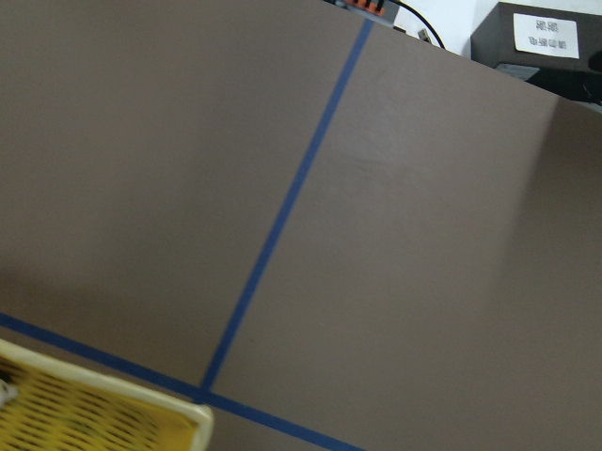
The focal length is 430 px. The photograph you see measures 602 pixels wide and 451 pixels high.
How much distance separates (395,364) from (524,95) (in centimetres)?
30.2

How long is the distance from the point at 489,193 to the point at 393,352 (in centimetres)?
18.2

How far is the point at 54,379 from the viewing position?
343mm

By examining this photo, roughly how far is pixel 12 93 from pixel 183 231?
198mm

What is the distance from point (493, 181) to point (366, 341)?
0.201 metres

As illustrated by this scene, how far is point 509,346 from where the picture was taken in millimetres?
405

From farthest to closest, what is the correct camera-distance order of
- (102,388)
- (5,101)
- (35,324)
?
(5,101)
(35,324)
(102,388)

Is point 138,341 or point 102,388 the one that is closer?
point 102,388

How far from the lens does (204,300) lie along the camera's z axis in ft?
1.247

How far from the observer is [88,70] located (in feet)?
1.309

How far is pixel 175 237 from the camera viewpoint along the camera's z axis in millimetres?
385

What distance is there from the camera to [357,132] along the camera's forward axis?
0.419 metres

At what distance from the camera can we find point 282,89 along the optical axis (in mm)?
418

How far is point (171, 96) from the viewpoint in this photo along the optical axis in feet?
1.326

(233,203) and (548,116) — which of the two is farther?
(548,116)

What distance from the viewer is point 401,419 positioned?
0.384 m

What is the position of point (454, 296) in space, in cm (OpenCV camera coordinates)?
(14.4, 6.8, 40.6)

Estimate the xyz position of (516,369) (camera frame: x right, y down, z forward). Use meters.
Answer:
(0.201, 0.136, 0.403)

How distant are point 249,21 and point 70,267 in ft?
0.931

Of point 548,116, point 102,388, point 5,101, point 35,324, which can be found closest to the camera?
point 102,388

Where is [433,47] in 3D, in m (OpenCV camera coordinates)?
(0.135, -0.181, 0.443)

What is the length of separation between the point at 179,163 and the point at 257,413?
0.230 m

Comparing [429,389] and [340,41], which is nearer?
[429,389]
